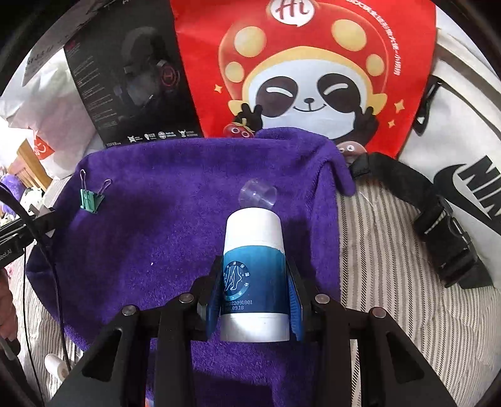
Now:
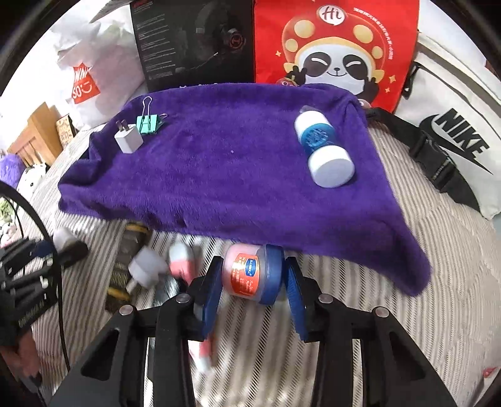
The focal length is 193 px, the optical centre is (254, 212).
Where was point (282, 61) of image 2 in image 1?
[225, 98]
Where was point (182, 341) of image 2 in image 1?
on the gripper
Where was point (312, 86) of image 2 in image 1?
[271, 135]
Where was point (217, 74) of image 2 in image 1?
[159, 121]
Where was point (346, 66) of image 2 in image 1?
[324, 93]
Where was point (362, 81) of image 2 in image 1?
[352, 115]
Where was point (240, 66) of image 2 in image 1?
[180, 109]
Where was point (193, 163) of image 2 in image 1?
[118, 273]
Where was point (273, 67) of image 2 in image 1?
[214, 109]
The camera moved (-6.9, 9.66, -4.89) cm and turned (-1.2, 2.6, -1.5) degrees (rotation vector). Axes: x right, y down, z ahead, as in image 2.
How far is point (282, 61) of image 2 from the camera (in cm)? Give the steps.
In image 1: (225, 98)
Lens distortion: too large to triangulate
Depth by eye ≈ 20.1 cm
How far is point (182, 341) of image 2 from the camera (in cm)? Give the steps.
In image 1: it moves with the camera, so can't triangulate
Depth by eye ≈ 5.2 cm
